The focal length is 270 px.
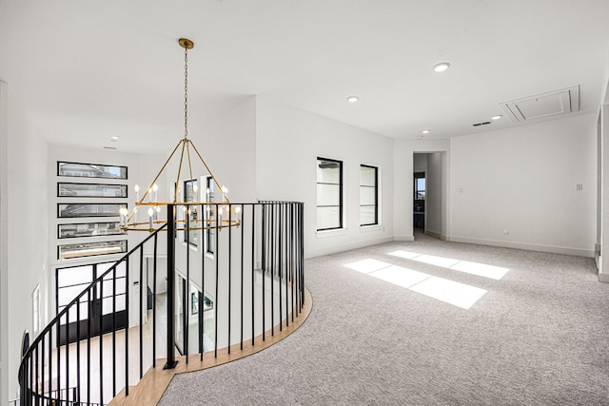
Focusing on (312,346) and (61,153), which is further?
(61,153)

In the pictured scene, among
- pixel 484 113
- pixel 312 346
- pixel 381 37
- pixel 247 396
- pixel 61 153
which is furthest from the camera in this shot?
pixel 61 153

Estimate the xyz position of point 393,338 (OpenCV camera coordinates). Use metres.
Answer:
(0.72, 1.10, 2.24)

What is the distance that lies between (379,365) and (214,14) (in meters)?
3.05

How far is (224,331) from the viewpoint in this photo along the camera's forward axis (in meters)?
5.10

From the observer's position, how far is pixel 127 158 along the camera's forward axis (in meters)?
9.13

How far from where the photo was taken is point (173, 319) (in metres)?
2.00

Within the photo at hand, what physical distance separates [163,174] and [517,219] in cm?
1022

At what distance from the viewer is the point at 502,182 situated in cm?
608

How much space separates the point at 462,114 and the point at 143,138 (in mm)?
7286

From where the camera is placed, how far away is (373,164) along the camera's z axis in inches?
249

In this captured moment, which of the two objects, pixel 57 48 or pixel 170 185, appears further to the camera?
pixel 170 185

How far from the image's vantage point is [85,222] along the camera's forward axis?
8.47 metres

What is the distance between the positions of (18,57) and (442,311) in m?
5.23

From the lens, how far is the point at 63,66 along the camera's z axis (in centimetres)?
320

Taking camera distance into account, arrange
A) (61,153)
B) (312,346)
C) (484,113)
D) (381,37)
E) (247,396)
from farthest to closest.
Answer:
1. (61,153)
2. (484,113)
3. (381,37)
4. (312,346)
5. (247,396)

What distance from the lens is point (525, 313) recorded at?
2.66 metres

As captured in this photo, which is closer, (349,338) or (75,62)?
(349,338)

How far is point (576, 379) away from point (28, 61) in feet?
18.6

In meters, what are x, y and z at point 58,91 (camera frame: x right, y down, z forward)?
(-3.53, -1.60, 3.94)

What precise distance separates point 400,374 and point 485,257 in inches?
168

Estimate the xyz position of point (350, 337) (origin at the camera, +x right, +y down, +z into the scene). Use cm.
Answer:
(38, 110, 226)

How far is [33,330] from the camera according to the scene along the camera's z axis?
541 centimetres
